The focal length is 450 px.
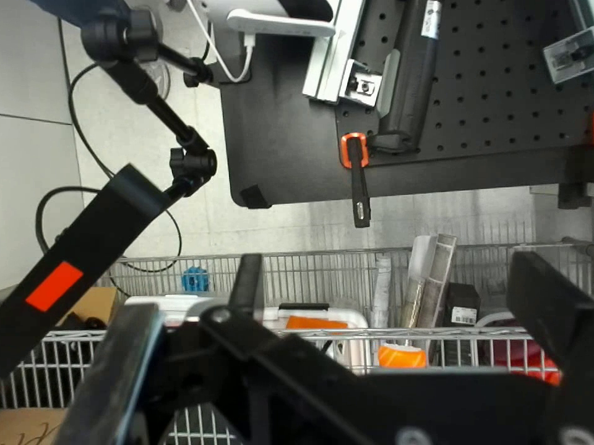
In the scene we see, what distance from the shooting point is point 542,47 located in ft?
1.570

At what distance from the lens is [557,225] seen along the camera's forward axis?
1.221m

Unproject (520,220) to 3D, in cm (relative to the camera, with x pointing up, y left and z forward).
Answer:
(0.6, -61.6, 123.4)

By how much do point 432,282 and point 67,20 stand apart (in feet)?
3.382

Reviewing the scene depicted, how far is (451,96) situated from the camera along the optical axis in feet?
1.643

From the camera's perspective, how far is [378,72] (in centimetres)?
50.6

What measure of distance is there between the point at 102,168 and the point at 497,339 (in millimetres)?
1254

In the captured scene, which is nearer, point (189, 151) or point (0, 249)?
point (189, 151)

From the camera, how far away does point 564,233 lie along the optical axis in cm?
121.9

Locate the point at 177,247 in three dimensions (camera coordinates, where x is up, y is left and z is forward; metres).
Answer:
(-0.079, 0.377, 1.442)

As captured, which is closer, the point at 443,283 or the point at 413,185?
the point at 413,185

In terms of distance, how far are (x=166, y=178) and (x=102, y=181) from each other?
0.219m

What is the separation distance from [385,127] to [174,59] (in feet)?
0.755

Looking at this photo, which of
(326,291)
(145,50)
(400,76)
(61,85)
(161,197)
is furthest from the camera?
(61,85)

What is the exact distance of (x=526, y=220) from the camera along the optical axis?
4.041 ft

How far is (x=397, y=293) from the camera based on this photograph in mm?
1196

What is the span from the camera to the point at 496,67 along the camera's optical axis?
0.490m
